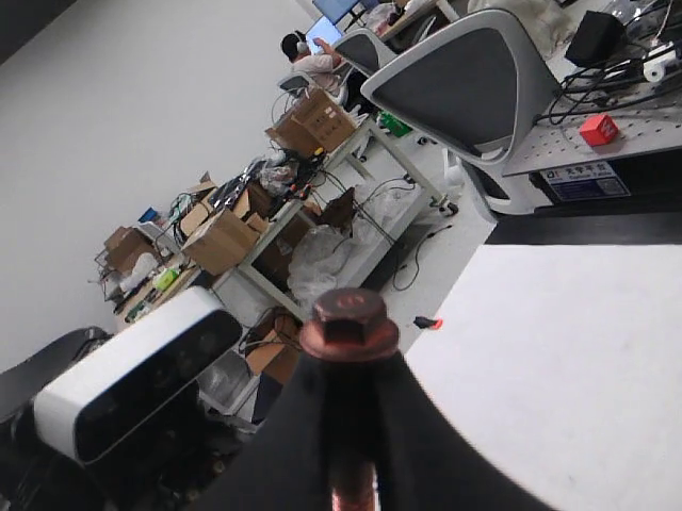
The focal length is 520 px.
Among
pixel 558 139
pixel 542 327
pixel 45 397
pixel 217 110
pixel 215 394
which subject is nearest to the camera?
pixel 45 397

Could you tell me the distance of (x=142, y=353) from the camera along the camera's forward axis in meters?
0.195

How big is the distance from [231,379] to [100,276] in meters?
1.577

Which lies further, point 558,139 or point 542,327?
point 558,139

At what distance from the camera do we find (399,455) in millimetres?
78

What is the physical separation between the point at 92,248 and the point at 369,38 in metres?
2.563

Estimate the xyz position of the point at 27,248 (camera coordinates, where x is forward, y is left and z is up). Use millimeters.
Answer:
(3828, 2289, -112)

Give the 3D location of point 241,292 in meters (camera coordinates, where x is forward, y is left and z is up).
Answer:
(2.699, 0.526, -0.304)

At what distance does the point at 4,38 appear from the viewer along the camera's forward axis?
3.735 m

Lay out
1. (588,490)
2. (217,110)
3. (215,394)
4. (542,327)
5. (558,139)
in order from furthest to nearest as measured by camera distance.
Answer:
(217,110)
(215,394)
(558,139)
(542,327)
(588,490)

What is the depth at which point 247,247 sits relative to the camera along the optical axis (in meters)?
2.285

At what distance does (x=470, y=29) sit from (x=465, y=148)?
0.381m

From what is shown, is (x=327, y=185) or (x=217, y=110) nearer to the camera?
(x=327, y=185)

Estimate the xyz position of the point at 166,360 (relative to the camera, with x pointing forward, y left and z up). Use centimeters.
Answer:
(19.7, 6.6, -4.8)

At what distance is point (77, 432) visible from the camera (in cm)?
18.1

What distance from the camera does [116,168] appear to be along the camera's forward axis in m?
4.040

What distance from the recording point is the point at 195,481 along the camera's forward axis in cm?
21.7

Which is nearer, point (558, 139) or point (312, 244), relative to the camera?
point (558, 139)

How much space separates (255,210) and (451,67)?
140.8cm

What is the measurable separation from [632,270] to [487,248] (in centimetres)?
25.4

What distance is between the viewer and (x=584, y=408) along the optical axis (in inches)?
20.16

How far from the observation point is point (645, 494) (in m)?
0.418

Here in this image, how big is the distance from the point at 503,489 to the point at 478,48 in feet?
3.782
